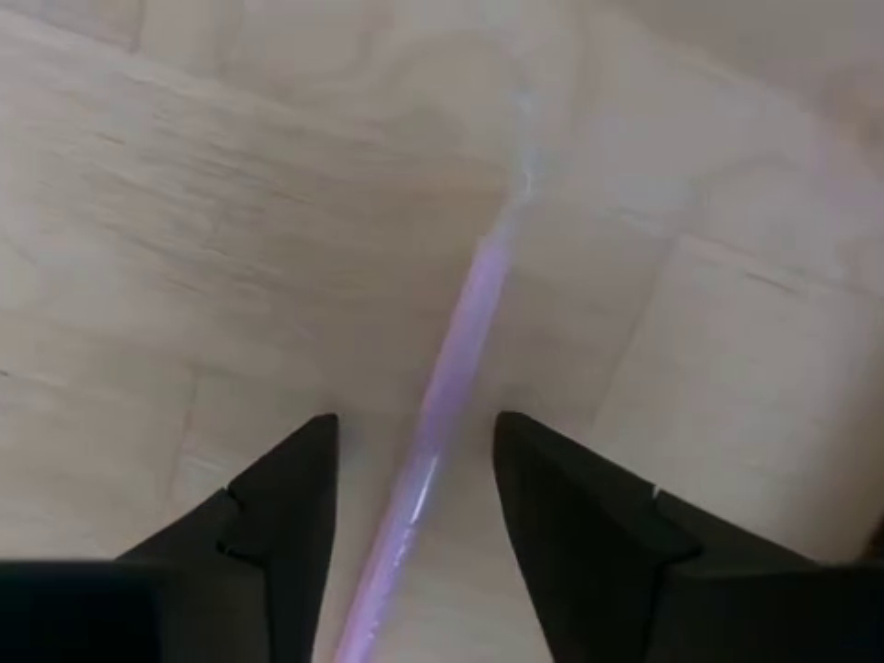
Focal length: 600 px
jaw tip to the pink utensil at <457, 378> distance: 1.3 centimetres
